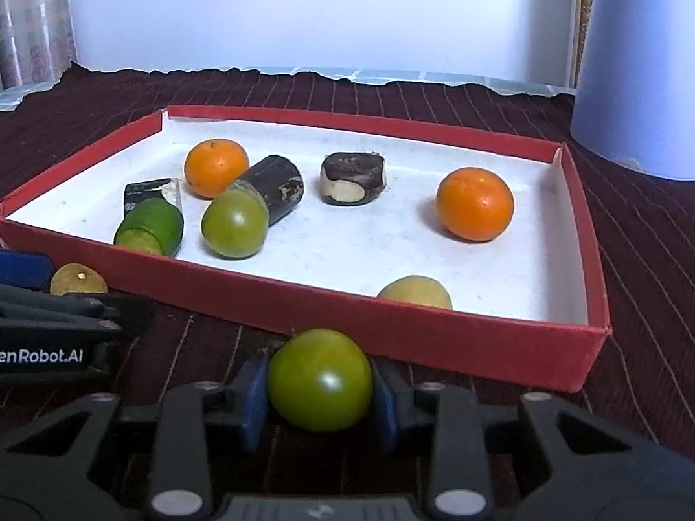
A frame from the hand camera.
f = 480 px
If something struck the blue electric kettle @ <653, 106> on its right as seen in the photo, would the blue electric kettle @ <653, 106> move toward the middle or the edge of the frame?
the middle

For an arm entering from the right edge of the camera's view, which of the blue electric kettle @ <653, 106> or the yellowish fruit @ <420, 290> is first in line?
the blue electric kettle

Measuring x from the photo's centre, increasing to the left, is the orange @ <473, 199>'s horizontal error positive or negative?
negative

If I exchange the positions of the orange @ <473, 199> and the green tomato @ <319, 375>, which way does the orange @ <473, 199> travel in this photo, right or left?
left

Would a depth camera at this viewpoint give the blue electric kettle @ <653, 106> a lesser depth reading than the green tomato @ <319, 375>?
no

